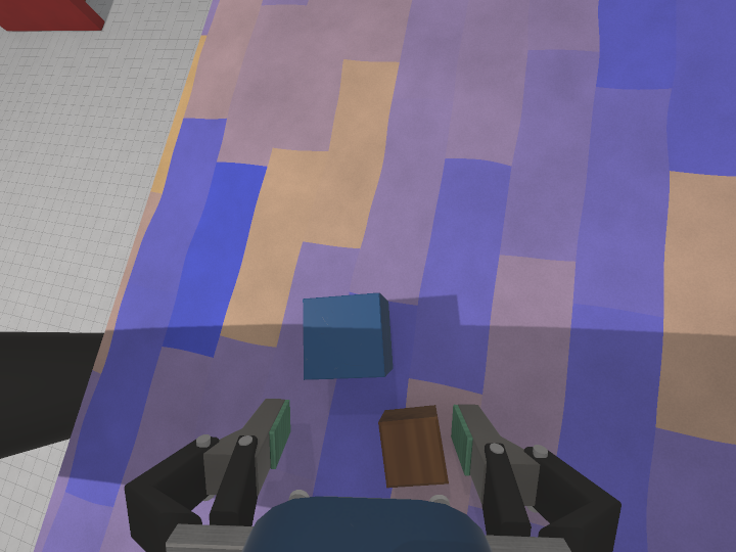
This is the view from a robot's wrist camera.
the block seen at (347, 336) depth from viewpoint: 13.2 cm
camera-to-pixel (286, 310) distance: 17.6 cm
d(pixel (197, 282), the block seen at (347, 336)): 11.4 cm
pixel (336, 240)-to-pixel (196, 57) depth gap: 4.7 cm
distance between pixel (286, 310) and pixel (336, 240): 4.9 cm
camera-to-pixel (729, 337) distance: 13.7 cm
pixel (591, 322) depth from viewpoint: 14.7 cm
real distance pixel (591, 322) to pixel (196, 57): 30.4 cm
